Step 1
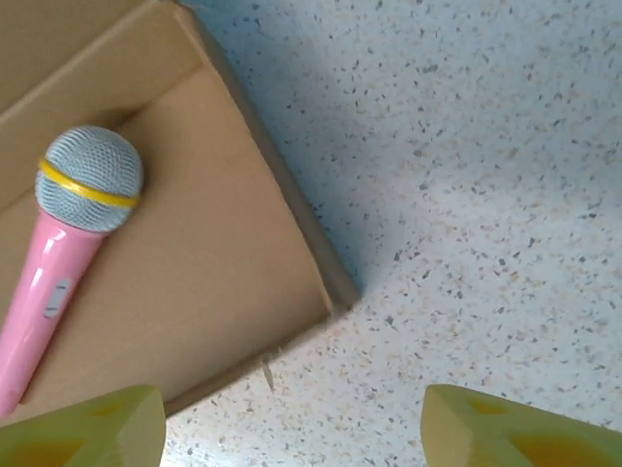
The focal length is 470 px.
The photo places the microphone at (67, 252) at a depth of 239 millimeters.
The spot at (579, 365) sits 211 millimeters from the camera.
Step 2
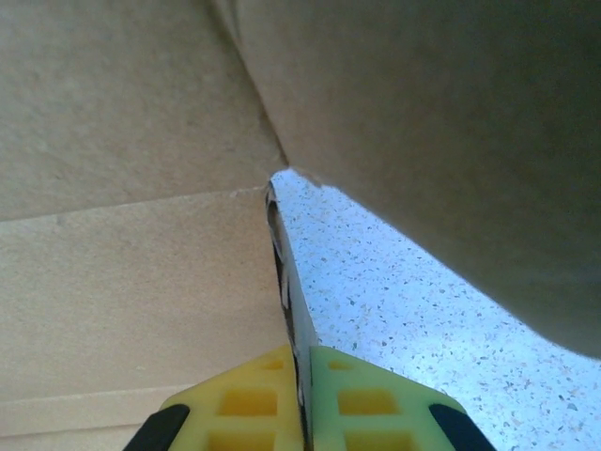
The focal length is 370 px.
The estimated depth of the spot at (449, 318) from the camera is 261 millimeters.
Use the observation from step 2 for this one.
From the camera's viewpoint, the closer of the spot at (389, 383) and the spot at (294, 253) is the spot at (389, 383).
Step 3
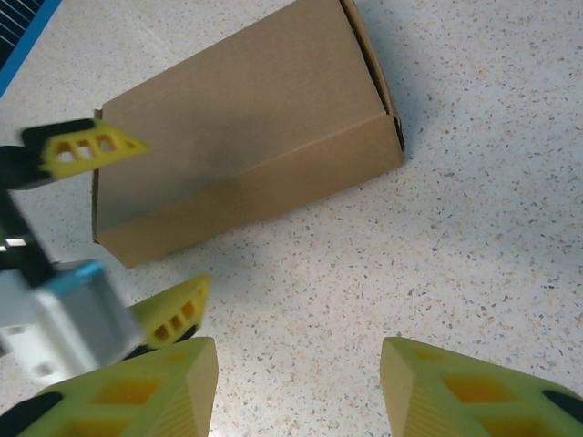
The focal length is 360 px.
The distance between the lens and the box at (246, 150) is 282 millimeters.
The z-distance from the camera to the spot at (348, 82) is 268 millimeters.
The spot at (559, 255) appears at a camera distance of 233 millimeters.
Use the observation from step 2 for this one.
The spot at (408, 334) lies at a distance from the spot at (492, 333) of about 57 millimeters.
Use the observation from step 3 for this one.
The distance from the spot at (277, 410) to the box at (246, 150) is 200 millimeters.
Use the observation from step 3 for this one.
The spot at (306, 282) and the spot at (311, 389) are 80 millimeters apart.
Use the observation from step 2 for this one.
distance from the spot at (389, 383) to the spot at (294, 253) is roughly 231 millimeters
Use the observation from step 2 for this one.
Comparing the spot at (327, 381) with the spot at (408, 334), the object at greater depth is the spot at (408, 334).
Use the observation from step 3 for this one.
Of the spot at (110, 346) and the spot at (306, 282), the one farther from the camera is the spot at (306, 282).
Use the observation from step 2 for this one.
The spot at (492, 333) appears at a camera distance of 254 millimeters.
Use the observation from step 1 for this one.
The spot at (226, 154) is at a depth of 258 millimeters.
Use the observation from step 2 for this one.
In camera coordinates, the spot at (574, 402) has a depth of 227 millimeters.
